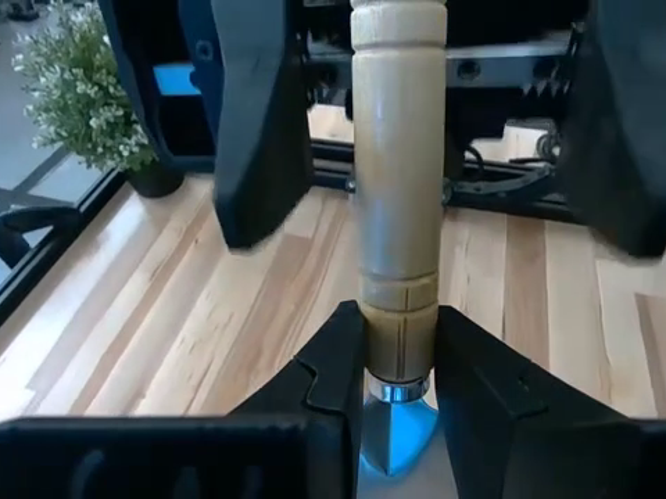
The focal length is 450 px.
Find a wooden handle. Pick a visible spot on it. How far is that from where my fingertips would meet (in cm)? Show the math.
Where the fingertips would meet: pixel (395, 331), depth ≈ 11.0 cm
Wooden handle: pixel (398, 27), depth ≈ 7.3 cm
Forward = object depth − fingertip depth = 7.3 − 11.0 = -3.7 cm
Right of the fingertips ≈ -0.3 cm
Down from the fingertips ≈ -5.6 cm
Straight-line distance = √(forward² + right² + down²) = √((-3.7)² + (-0.3)² + (-5.6)²) = 6.7 cm
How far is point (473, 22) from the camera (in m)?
0.122
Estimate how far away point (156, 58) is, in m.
0.140
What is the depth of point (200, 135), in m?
0.154
